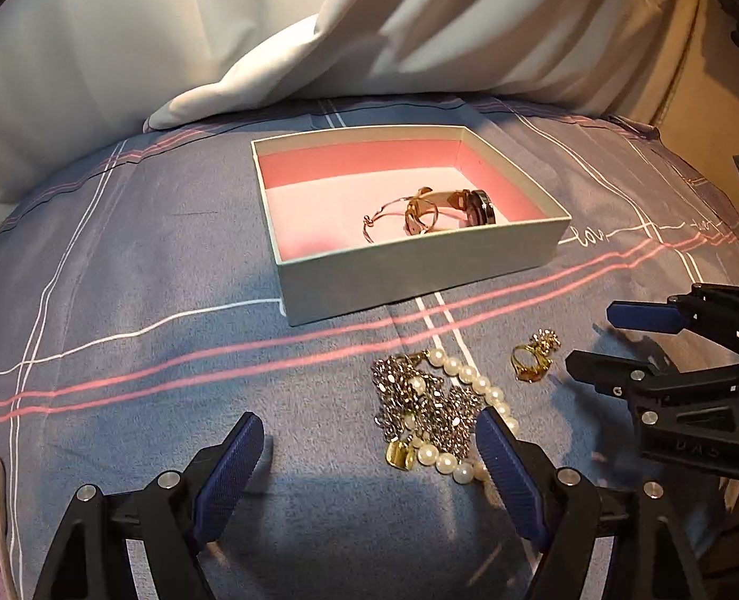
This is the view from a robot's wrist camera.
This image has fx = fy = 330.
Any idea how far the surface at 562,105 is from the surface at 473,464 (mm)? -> 720 mm
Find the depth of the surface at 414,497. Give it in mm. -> 120 mm
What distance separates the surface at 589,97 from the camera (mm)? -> 501 mm
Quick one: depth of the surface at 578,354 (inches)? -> 5.6 in
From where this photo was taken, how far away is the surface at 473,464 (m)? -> 0.130 m
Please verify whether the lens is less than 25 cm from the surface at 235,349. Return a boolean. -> True
